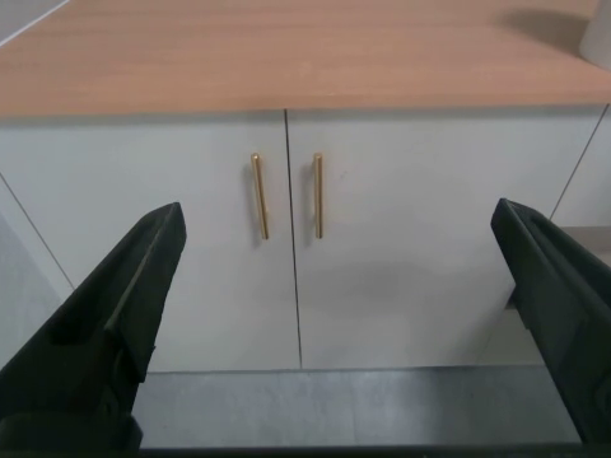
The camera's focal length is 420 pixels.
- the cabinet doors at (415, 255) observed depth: 70.6 cm
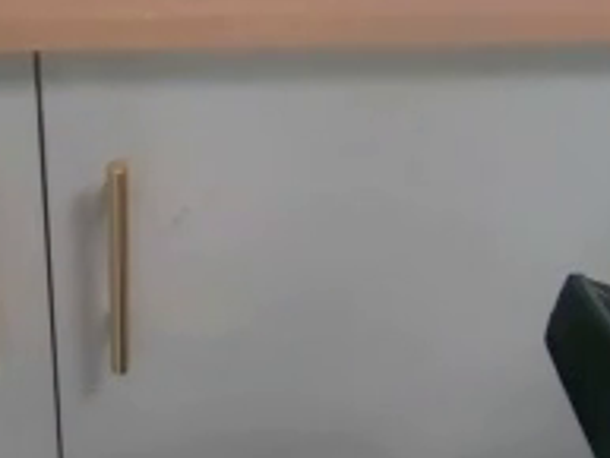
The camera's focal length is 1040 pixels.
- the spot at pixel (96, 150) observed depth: 54.4 cm
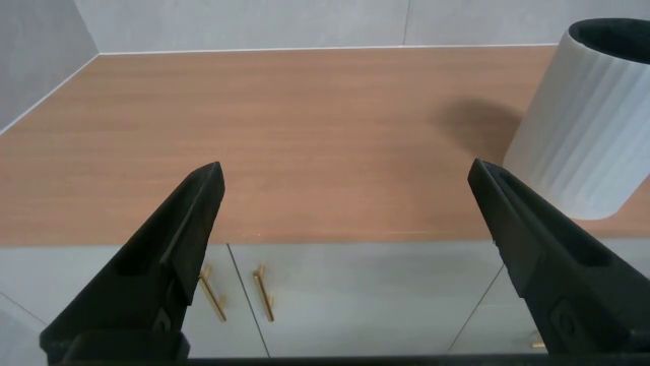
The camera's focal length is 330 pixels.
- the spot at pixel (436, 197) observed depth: 44.7 cm
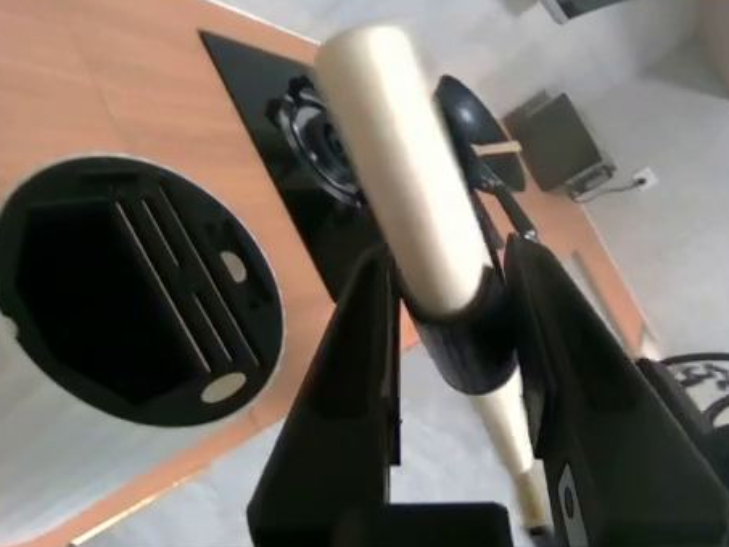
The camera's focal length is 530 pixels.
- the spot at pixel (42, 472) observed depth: 23.6 cm
